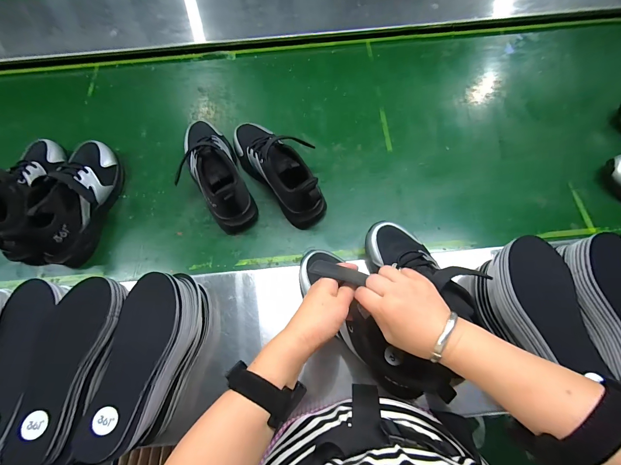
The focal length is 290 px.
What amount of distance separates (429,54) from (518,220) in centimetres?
42.4

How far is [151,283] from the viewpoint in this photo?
0.383 metres

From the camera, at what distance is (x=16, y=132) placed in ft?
2.074

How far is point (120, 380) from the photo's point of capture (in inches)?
13.69

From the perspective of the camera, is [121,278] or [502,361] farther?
[121,278]

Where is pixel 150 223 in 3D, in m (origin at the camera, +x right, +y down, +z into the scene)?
(-0.305, -0.017, 0.546)

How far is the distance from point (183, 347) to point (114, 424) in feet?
0.336

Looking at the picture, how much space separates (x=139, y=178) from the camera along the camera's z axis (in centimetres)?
57.5

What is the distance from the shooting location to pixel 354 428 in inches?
11.63

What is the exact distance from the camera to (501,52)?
2.132ft

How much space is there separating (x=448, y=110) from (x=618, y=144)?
33.2 centimetres

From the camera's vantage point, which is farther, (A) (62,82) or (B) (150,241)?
(A) (62,82)

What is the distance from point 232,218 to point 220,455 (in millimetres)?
337

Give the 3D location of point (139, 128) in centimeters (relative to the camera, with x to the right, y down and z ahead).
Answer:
(-36.6, -22.4, 61.3)

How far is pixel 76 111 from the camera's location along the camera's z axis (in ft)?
2.080

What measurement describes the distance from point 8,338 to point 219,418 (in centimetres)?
34.0

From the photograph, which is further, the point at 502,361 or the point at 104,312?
the point at 104,312

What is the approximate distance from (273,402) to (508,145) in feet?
2.054

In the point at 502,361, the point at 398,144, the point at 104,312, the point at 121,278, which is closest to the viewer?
the point at 502,361

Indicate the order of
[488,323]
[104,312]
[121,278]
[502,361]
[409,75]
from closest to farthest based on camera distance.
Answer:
[502,361], [104,312], [488,323], [121,278], [409,75]

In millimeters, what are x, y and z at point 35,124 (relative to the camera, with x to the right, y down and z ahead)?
(-612, -241, 635)

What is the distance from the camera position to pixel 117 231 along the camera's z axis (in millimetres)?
541

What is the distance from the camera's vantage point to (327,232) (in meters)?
0.523
